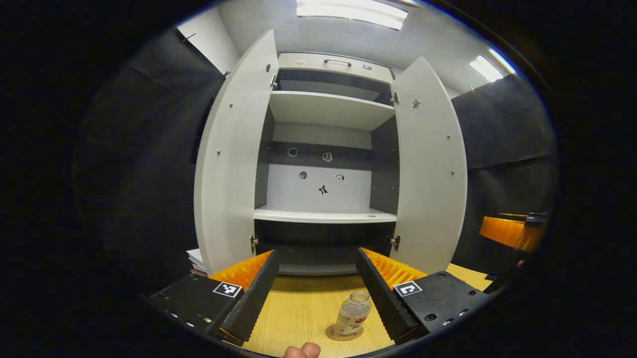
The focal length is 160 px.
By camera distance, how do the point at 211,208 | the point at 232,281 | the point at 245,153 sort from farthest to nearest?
the point at 245,153 → the point at 211,208 → the point at 232,281

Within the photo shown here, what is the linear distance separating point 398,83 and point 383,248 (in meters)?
0.703

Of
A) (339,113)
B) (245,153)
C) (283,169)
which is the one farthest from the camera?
(283,169)

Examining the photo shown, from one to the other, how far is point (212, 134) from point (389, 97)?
626mm

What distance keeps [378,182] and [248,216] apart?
20.58 inches

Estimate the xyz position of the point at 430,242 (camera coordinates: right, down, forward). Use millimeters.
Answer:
(278, 171, 293)

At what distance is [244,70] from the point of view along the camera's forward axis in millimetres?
207

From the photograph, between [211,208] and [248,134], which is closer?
[211,208]

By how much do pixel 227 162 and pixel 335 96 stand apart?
1.403ft

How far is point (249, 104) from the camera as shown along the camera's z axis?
28.9 centimetres

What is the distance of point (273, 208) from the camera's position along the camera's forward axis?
671 millimetres

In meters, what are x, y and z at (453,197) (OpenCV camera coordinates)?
(0.292, 0.037, 0.249)

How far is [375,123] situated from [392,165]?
0.794 feet

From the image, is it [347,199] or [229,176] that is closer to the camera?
[229,176]

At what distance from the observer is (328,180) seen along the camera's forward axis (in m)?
0.698

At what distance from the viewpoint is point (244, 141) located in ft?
1.004

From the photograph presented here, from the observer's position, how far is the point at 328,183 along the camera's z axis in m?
0.698

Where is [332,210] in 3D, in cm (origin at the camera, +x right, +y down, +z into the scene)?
(6.3, 14.7, 70.1)

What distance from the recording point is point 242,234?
31.0cm

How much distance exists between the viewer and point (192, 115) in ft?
2.079

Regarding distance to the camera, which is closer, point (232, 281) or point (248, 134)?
point (232, 281)

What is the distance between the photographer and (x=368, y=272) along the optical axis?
4.15 inches

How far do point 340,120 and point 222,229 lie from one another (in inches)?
24.48
